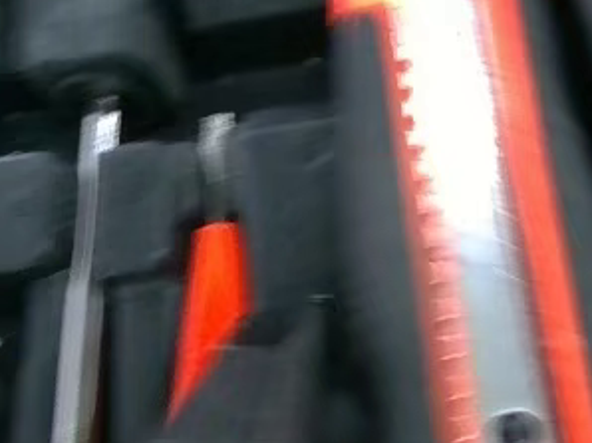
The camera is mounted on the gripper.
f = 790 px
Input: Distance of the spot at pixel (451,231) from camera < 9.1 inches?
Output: yes
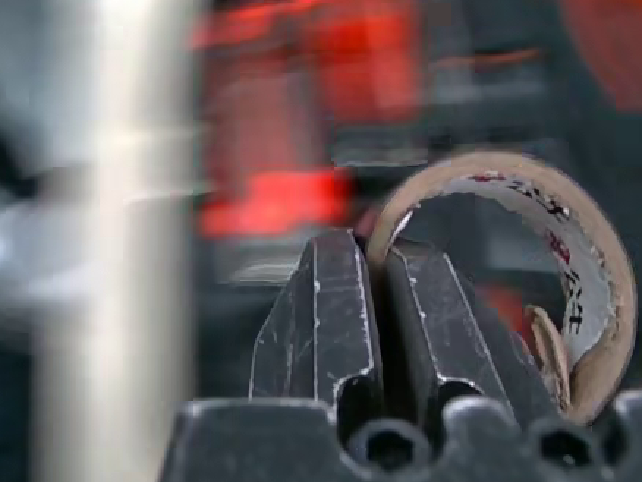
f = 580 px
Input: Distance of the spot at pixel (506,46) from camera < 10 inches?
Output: yes
